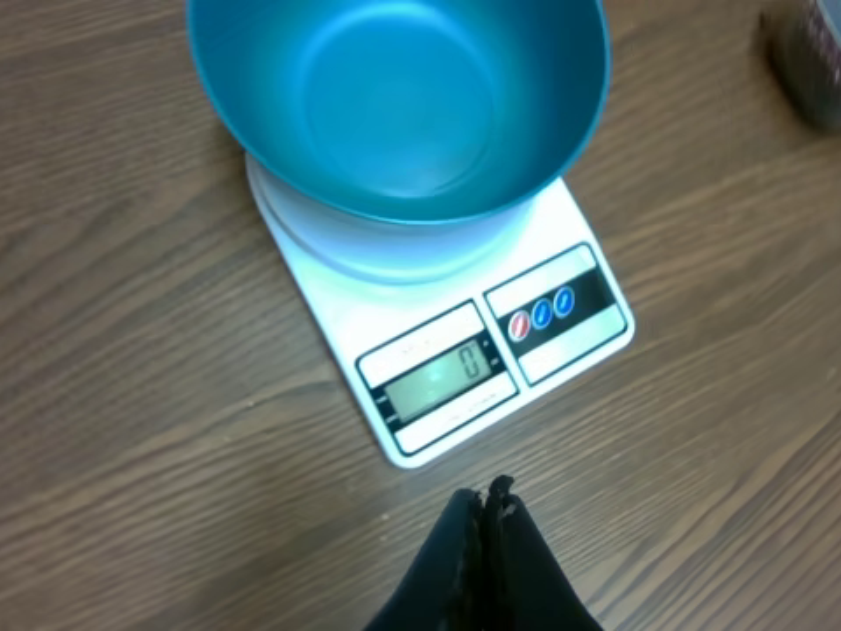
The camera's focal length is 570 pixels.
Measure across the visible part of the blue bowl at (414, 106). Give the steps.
Real size ≈ 14.8 cm
Edges: (218, 111), (600, 111)
Size in pixels = 600 − 218 = 382 px
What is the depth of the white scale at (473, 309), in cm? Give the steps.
Real size ≈ 14.9 cm
Edges: (317, 320), (567, 193)
Size in pixels = √((567 − 317)² + (320 − 193)²) = 280 px
Distance from the camera = focal length × real size ÷ size in pixels = 570 × 14.9 ÷ 280 = 30.3 cm
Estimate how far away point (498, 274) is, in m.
0.30
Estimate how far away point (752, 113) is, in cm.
38.3
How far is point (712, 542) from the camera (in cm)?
32.0
